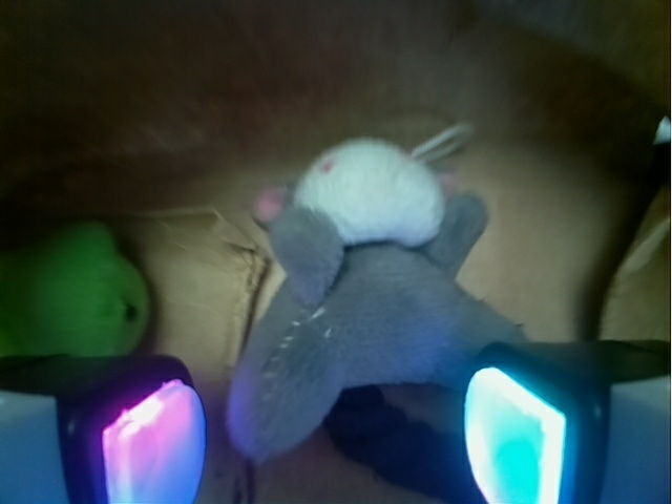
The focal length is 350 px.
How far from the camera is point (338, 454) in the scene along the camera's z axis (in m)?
0.10

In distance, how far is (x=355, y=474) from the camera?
0.319ft

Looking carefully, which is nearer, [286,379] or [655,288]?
[286,379]

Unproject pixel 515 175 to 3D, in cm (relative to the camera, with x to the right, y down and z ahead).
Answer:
(7.0, -2.9, 12.1)

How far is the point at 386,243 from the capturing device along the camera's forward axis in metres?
0.07

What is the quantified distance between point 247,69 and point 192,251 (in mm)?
57

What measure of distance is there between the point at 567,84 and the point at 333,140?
0.244 ft

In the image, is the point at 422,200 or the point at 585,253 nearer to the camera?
the point at 422,200

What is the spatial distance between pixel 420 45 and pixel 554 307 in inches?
3.72

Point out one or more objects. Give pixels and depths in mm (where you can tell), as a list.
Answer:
- bag [546, 242]: 118 mm
- green plush toy [68, 289]
- gray animal [357, 305]: 66 mm

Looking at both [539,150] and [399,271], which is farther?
[539,150]

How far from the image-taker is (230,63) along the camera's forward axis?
0.09 metres

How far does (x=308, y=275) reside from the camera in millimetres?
63

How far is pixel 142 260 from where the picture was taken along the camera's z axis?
11.2cm

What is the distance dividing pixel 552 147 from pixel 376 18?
8.3 cm

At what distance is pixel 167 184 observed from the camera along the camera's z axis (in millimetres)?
115

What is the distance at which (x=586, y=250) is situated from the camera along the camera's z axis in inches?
4.62

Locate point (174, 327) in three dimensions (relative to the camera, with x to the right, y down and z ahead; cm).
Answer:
(-4.6, 2.2, 10.9)
